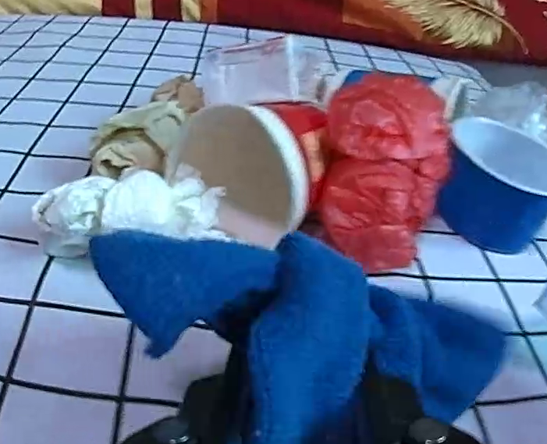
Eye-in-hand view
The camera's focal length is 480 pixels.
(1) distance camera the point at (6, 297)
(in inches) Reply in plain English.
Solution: From the lens, the point at (6, 297) is about 7.2 in away.
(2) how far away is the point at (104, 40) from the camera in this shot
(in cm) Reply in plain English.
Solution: From the viewpoint of this photo, the point at (104, 40) is 43.5 cm away.
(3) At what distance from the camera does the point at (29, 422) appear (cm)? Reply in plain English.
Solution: The camera is separated from the point at (29, 422) by 14.1 cm.
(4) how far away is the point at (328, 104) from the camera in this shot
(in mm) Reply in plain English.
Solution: From the lens, the point at (328, 104) is about 224 mm away.
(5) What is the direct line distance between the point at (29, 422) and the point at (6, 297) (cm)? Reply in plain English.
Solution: The straight-line distance between the point at (29, 422) and the point at (6, 297) is 6.3 cm.
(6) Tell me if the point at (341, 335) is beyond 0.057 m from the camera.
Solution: yes
